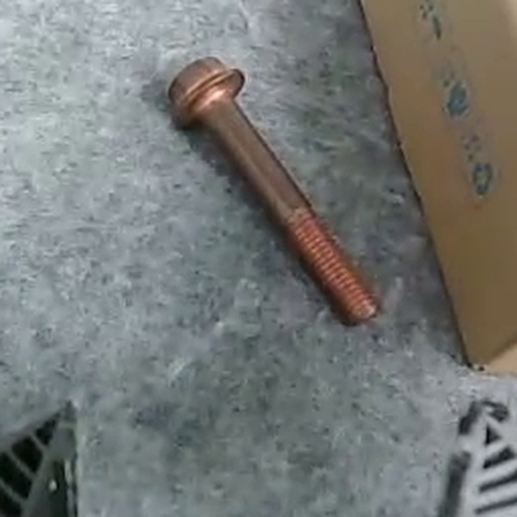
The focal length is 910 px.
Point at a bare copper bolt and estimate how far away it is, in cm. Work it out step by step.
Pixel: (274, 191)
Opposite edges: (189, 65), (338, 313)
Span in the image = sqrt((338 - 189)^2 + (313 - 65)^2) = 289 px
Actual span: about 7.5 cm
Distance from the camera = focal length * actual span / span in the image = 910 * 7.5 / 289 = 23.6 cm
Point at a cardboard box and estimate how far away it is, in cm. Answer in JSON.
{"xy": [457, 108], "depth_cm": 23.4}
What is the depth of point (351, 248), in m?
0.235
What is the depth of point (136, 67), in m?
0.253
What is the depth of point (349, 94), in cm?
26.8
